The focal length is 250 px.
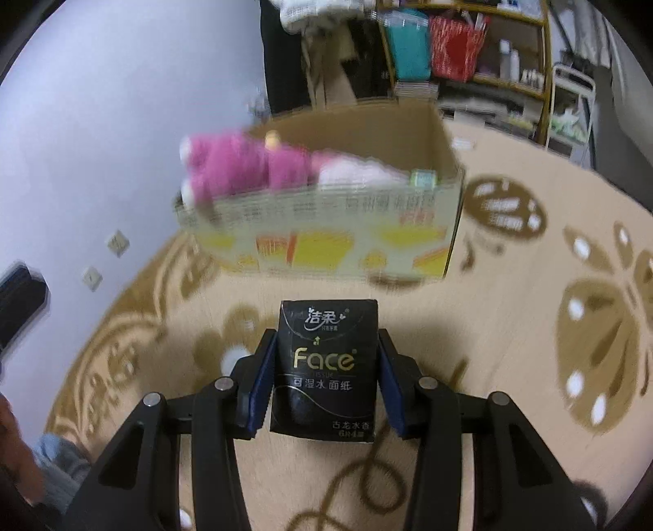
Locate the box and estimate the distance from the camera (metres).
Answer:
(326,240), 0.193 metres

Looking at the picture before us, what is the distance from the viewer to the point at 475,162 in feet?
0.952

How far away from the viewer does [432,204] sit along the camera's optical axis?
14.1 centimetres

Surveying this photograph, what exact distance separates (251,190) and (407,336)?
6.79 inches

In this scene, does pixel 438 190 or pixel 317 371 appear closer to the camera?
pixel 317 371

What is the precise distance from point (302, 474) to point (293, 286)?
0.574 ft

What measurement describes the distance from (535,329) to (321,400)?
0.633 ft

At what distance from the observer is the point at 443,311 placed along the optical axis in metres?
0.195

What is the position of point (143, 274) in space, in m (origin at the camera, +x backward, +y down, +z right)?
(-0.353, 0.006, -0.316)

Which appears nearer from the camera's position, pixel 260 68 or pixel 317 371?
pixel 317 371

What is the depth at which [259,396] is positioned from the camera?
0.245 ft

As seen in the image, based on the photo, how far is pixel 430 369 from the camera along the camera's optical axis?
0.561 feet

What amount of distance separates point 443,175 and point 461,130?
29.7 centimetres

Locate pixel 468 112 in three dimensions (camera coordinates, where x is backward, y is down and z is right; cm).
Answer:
(-77.1, -66.2, 59.4)

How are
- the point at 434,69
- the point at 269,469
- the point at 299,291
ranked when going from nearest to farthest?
the point at 269,469
the point at 299,291
the point at 434,69

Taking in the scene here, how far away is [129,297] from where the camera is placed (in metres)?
0.327

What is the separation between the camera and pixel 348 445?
15.2 centimetres

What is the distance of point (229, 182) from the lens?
0.567 ft
